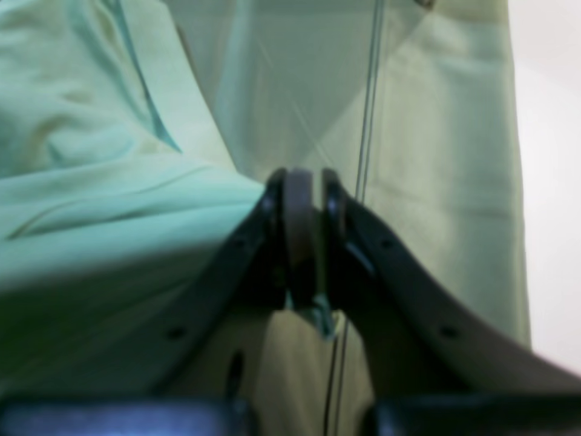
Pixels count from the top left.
(1) How far away from the viewer does the spot at pixel (387,375) sit? Use inches.
Solution: 2.9 in.
(2) How far away from the viewer does the spot at pixel (172,323) sit? Use inches.
Solution: 2.5 in.
(3) How far away from the viewer does the spot at pixel (517,288) sit? Use inches.
Solution: 11.0 in.
(4) How far away from the viewer does the spot at pixel (353,118) sit? Use inches.
Solution: 11.6 in.
(5) How far away from the viewer does the spot at pixel (369,237) sit? Use inches.
Solution: 3.3 in.
